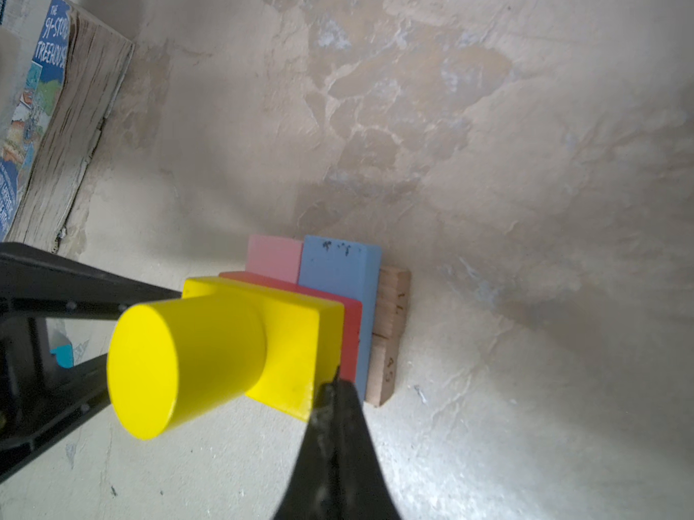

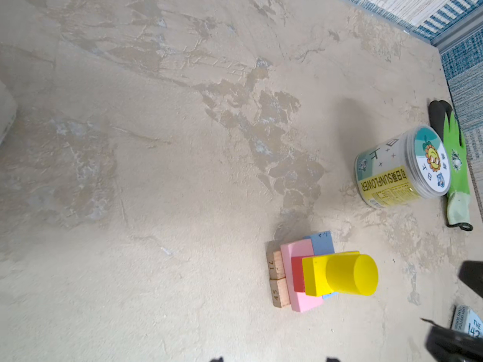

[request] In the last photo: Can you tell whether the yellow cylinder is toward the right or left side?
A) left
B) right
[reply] B)
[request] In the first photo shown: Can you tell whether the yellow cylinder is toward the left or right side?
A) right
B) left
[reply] B)
